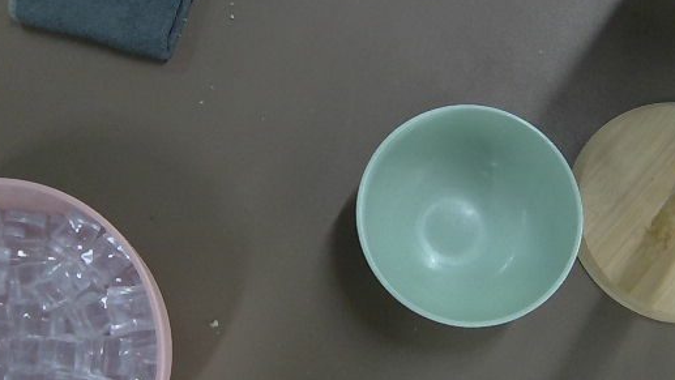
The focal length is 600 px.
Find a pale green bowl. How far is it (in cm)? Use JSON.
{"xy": [470, 208], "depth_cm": 40.5}
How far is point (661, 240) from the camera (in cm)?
40.0
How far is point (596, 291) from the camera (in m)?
0.407
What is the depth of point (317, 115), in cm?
43.0
